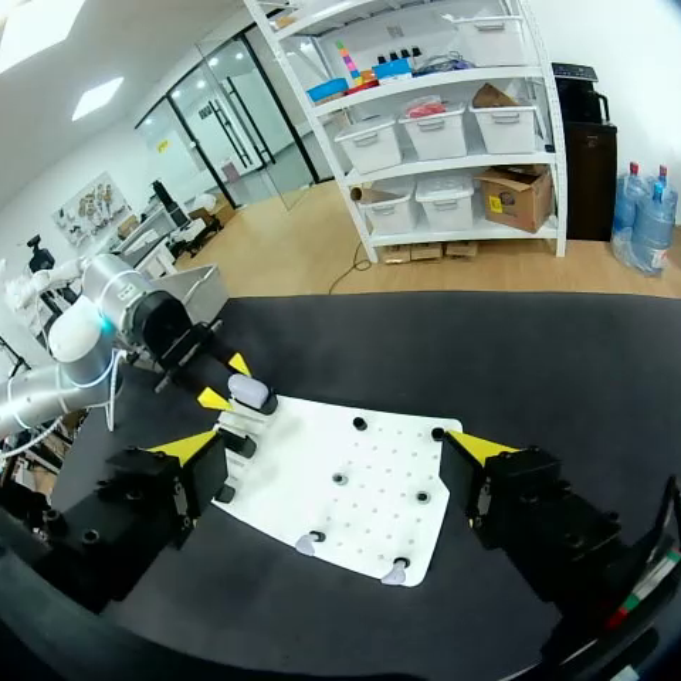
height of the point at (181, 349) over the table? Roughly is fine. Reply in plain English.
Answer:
Its height is 4 inches.
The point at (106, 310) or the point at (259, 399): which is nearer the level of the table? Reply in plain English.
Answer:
It's the point at (259, 399).
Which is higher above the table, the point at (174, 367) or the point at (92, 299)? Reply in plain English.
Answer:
The point at (92, 299) is higher.
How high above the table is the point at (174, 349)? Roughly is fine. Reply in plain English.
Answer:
Its height is 4 inches.
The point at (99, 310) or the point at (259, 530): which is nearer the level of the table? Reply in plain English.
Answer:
It's the point at (259, 530).
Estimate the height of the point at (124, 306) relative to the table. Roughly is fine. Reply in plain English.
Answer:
It's 7 inches up.
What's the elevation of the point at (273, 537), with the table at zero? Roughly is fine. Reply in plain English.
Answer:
It's 0 inches up.
